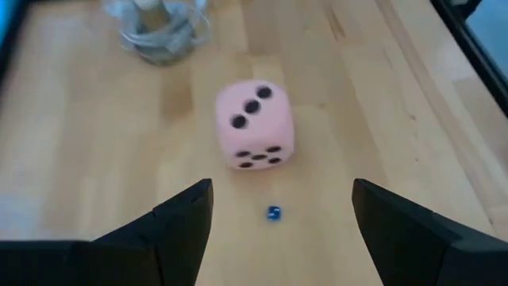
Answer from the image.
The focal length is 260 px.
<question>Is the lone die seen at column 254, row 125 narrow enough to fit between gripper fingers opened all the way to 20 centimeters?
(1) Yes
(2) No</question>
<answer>1</answer>
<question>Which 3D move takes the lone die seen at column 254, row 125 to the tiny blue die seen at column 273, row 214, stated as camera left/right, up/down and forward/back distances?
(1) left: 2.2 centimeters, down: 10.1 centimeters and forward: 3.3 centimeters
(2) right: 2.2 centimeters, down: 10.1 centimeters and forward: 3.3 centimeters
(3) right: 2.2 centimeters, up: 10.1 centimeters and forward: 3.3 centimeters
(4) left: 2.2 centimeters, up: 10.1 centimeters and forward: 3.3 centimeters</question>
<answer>2</answer>
